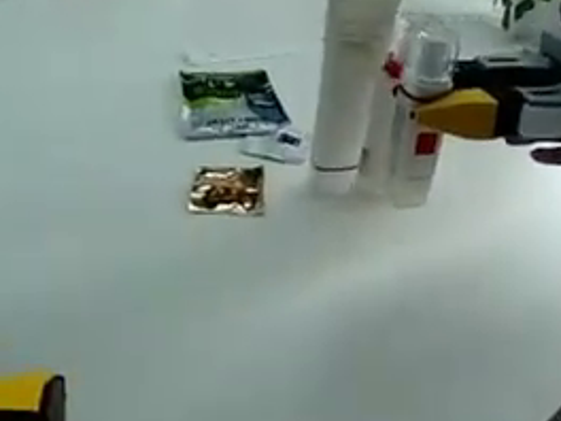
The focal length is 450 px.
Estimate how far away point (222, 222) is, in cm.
35.6
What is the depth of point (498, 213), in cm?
42.4
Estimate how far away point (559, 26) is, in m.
0.272
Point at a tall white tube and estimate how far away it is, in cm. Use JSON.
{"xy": [358, 30], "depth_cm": 31.2}
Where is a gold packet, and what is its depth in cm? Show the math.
Position in the image: (222, 190)
Endpoints: (192, 190), (262, 190)
Span in the image = 262 - 192 = 70 px
Physical span: about 6.2 cm
Depth = focal length * physical span / span in the image = 450 * 6.2 / 70 = 39.9 cm
